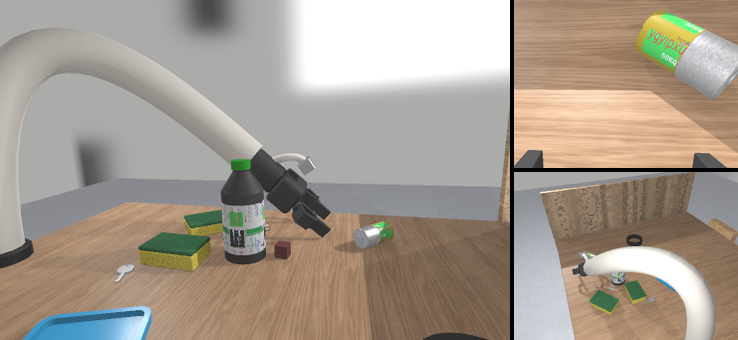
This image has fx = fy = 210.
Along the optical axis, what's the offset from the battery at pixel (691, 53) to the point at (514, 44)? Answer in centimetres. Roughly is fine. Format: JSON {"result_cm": 4}
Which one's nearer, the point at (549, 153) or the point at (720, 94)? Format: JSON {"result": "point at (549, 153)"}
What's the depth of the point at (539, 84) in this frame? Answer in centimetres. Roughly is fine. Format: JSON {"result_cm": 14}
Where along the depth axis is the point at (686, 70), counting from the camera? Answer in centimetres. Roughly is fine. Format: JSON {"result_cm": 13}
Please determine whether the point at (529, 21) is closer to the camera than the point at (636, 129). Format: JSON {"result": false}
